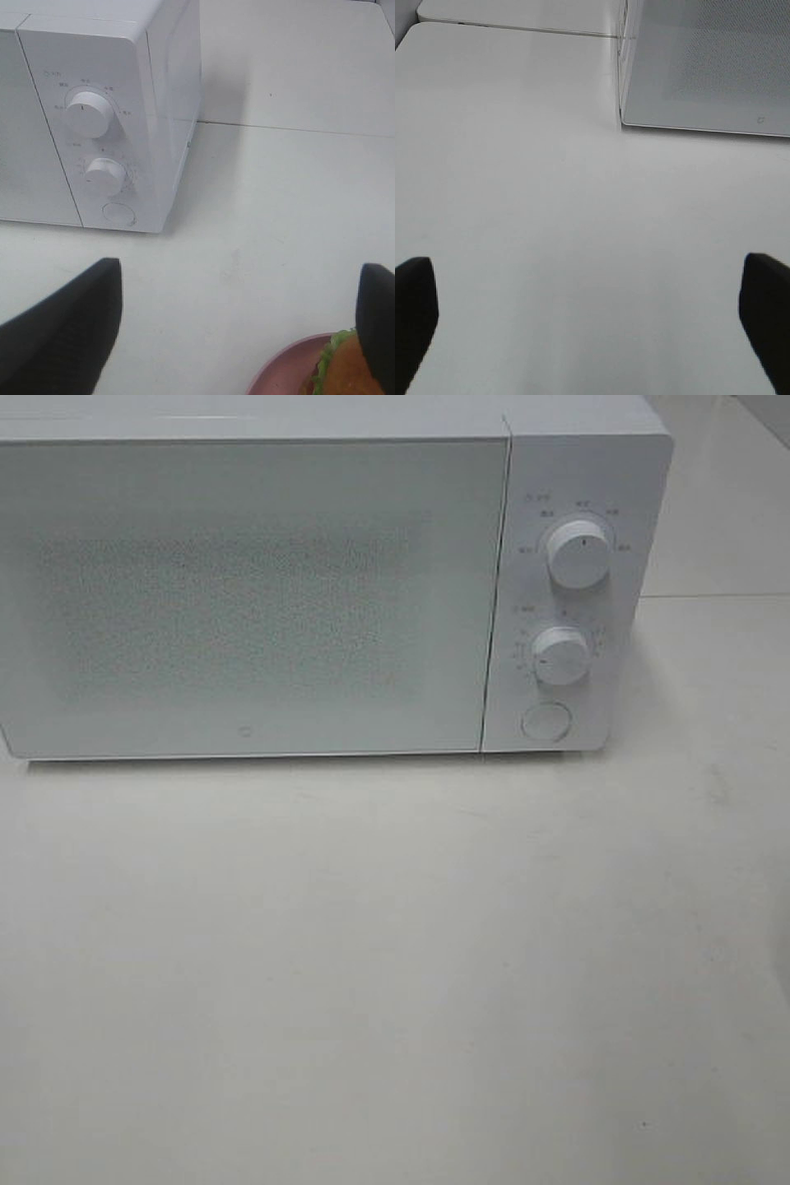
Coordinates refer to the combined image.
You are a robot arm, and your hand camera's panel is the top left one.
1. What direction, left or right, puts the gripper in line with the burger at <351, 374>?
Right.
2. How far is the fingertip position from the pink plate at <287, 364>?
0.283 metres.
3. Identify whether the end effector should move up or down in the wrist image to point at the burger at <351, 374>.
Down.
